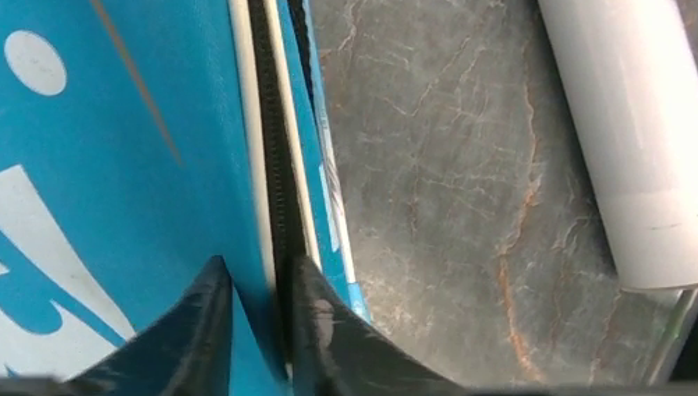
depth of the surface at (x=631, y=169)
348 millimetres.

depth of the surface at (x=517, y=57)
387 millimetres.

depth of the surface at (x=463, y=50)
376 millimetres.

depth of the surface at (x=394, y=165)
355 millimetres.

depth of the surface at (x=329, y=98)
347 millimetres.

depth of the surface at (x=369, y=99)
355 millimetres.

